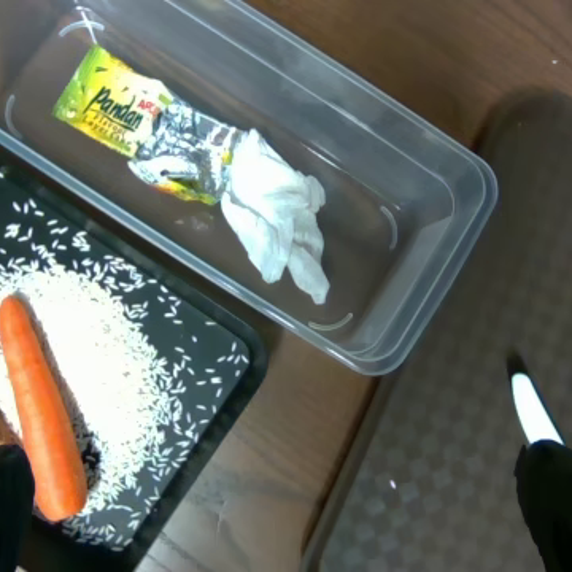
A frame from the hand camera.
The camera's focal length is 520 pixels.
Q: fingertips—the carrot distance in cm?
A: 26.3
